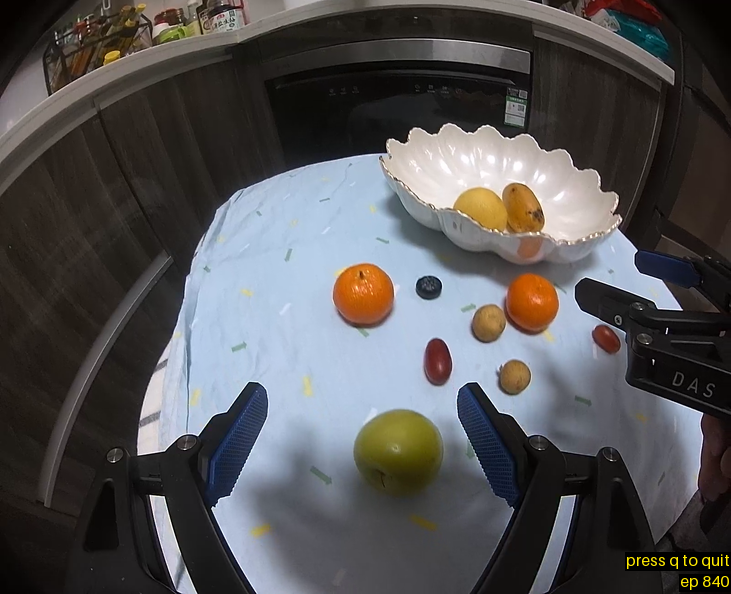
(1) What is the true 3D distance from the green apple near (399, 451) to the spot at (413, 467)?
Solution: 11 mm.
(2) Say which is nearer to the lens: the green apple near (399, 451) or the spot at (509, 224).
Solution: The green apple near (399, 451).
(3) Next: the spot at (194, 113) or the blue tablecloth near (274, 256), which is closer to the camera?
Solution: The blue tablecloth near (274, 256).
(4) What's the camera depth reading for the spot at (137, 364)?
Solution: 405 mm.
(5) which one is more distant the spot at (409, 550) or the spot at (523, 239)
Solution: The spot at (523, 239).
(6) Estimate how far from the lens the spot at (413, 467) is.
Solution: 116 mm.
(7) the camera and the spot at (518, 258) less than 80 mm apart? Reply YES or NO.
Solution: NO.
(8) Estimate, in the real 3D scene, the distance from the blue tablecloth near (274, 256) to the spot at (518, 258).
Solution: 234 mm.
